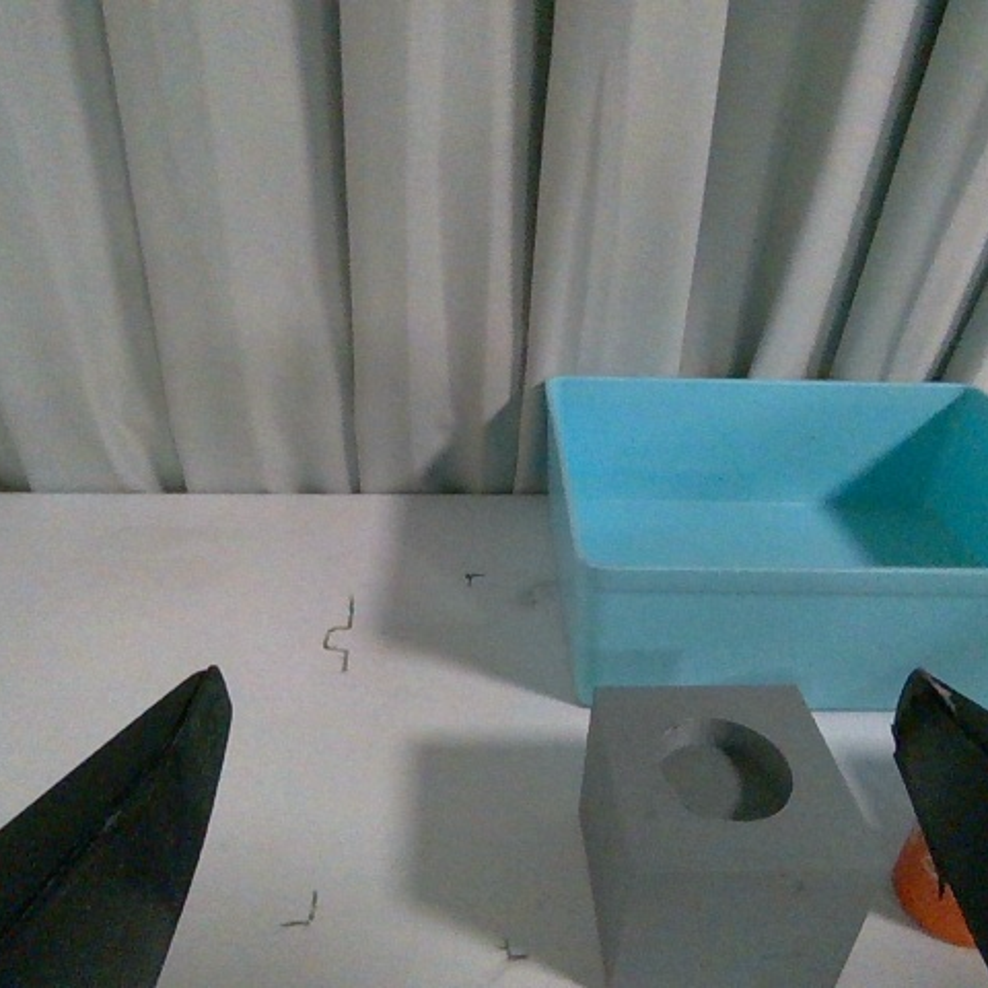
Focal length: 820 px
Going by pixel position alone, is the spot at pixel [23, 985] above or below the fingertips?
Below
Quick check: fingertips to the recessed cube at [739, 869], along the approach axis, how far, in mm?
102 millimeters
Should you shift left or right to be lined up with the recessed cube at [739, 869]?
Right
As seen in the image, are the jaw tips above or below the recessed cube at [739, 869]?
Above
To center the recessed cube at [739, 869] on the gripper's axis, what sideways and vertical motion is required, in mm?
83 millimeters right, 177 millimeters down
